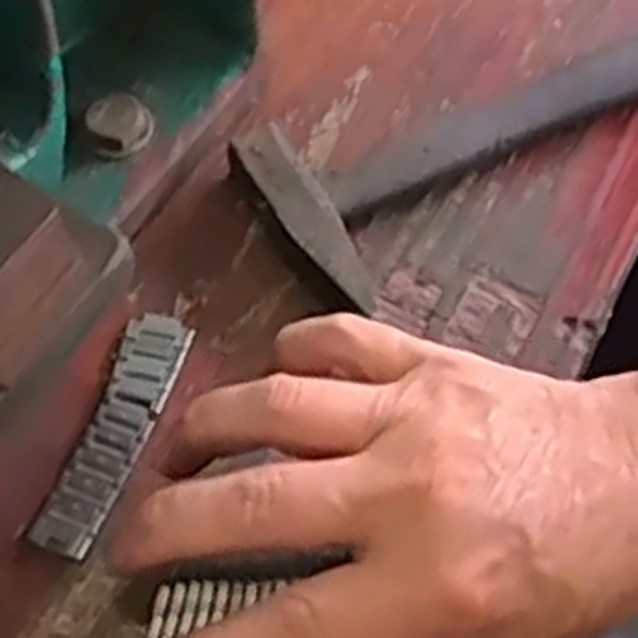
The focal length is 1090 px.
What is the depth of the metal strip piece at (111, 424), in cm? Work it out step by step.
Endpoints: (170, 316), (53, 554)
Real size ≈ 7.8 cm
Size in pixels = √((170 − 53)² + (554 − 316)²) = 265 px
Depth = focal length × real size ÷ size in pixels = 1090 × 7.8 ÷ 265 = 32.1 cm
